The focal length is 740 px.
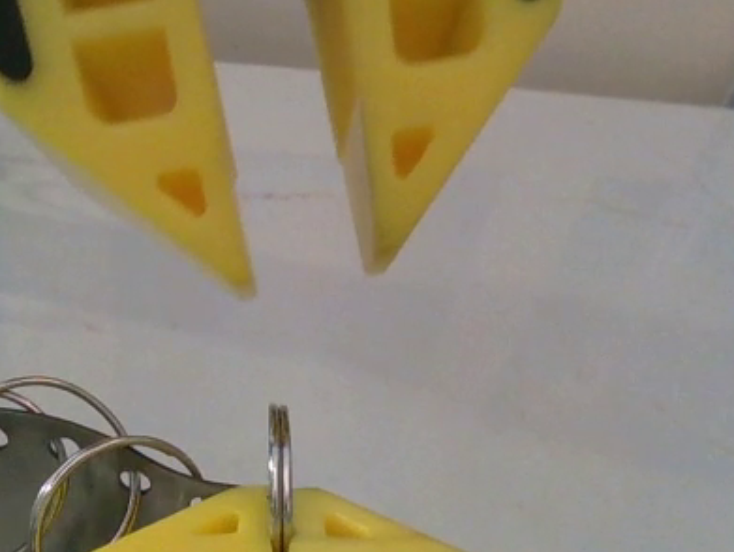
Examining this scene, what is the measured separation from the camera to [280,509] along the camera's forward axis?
0.272ft

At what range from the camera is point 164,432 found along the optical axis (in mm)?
304

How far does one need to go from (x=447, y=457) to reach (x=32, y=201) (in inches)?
10.59

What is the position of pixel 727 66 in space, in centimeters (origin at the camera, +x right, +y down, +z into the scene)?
(36.1, -21.2, 78.8)

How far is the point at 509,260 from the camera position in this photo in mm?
460

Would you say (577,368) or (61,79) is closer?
(61,79)

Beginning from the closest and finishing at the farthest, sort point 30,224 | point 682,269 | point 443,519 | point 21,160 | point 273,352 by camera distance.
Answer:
point 443,519
point 273,352
point 30,224
point 21,160
point 682,269

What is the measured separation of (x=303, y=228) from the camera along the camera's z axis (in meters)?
0.440

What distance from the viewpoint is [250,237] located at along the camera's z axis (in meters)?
0.423

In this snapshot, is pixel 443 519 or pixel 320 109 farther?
pixel 320 109

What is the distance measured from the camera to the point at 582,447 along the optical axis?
0.352 meters

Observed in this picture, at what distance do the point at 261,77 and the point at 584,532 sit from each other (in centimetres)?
42.2

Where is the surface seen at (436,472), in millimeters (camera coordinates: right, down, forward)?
(29, 83, 321)

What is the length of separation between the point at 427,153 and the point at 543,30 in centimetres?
2.0

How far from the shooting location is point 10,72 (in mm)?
78

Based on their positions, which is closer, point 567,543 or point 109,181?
point 109,181

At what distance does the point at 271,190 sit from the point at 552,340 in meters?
0.191

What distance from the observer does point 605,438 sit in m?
0.359

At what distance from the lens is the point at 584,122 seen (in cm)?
64.4

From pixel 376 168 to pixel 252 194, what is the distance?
1.243 feet

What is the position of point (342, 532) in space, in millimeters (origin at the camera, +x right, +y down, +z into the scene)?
(-3, 28, 82)

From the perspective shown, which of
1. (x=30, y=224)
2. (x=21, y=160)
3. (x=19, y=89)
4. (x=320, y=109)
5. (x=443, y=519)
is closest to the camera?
(x=19, y=89)

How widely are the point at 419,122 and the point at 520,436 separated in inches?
11.16
